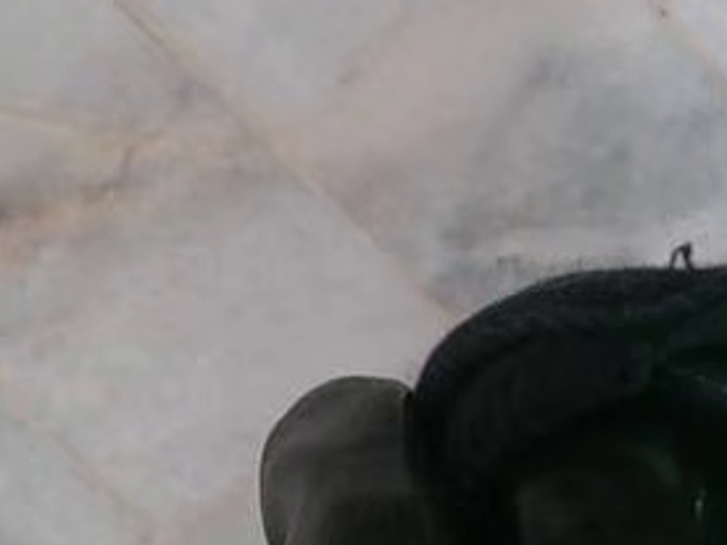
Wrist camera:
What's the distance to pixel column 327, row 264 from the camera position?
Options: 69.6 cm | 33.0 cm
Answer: 69.6 cm
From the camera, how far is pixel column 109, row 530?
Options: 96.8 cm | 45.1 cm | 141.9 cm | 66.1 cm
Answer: 66.1 cm
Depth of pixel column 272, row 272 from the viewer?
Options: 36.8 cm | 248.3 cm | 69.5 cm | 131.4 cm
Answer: 69.5 cm
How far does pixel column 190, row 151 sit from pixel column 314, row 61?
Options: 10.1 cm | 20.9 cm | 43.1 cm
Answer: 10.1 cm
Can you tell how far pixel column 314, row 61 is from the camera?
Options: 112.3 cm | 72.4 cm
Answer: 72.4 cm
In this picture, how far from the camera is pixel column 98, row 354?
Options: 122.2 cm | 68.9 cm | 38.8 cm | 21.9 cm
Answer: 68.9 cm
